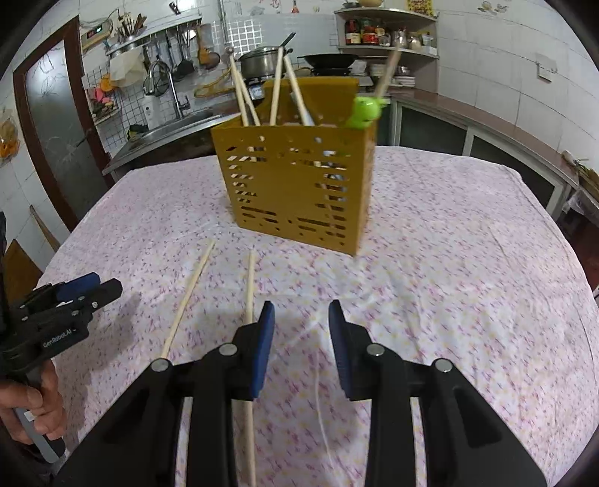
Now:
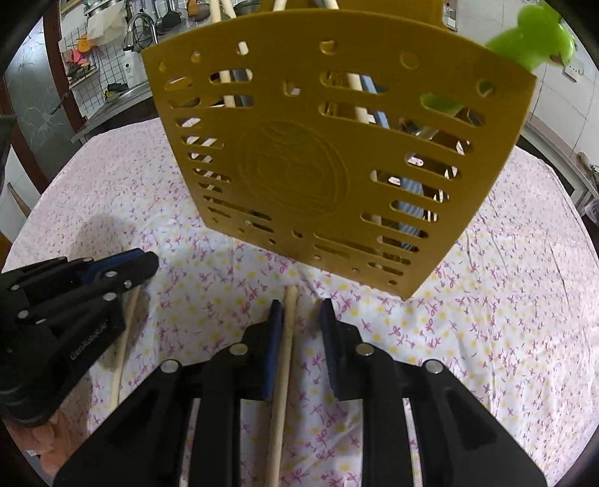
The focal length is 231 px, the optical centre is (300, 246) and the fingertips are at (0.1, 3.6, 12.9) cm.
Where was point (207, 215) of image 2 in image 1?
[241, 218]
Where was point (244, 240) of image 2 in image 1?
[262, 231]
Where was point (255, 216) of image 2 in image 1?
[268, 214]
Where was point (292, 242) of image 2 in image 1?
[287, 227]
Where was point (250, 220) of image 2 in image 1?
[265, 217]
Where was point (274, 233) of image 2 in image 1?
[278, 223]
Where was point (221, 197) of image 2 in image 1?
[250, 205]
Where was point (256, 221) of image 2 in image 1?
[268, 217]
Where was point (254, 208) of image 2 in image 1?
[267, 210]
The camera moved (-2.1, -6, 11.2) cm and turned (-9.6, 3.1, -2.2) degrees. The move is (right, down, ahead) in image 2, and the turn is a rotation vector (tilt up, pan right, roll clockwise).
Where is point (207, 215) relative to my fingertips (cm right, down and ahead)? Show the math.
Match in image 1: (241, 218)
Lens distortion: small
With the camera's turn undone = (241, 218) rotated by (9.6, -3.1, 2.2) degrees = (227, 174)
Shift in y = 174 - 215 = -41 px
Pixels from centre = 174 - 246 = -72 px
Depth = (focal length * move down - pixels from centre * move ahead) / shift = (231 * (-6) - (-72) * 11.2) / (-41) = (-1386 - (-806.4)) / (-41) = -579.6 / (-41) = 14.1 cm
Right of the camera ~ -6.0 cm
Down from the camera ~ -2.0 cm
From the fingertips = (right, down, depth) - fingertips = (-6.0, -2.0, 14.1) - (0.1, 3.6, 12.9) = (-6.1, -5.6, 1.2) cm
Between the fingers? no
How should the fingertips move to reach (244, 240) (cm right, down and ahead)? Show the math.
Match in image 1: (262, 231)
Lens distortion: small
With the camera's turn undone = (262, 231) rotated by (9.6, -3.1, 2.2) degrees = (249, 189)
Shift in y = 189 - 240 = -51 px
Pixels from centre = 189 - 246 = -57 px
Depth = (focal length * move down - pixels from centre * move ahead) / shift = (231 * (-6) - (-57) * 11.2) / (-51) = (-1386 - (-638.4)) / (-51) = -747.6 / (-51) = 14.7 cm
Right of the camera = (x - centre x) * depth / focal length = (244 - 300) * 14.7 / 231 = -3.6 cm
Down from the camera = (y - centre y) * depth / focal length = (240 - 246) * 14.7 / 231 = -0.4 cm
From the fingertips = (right, down, depth) - fingertips = (-3.6, -0.4, 14.7) - (0.1, 3.6, 12.9) = (-3.7, -4.0, 1.8) cm
Between the fingers? no
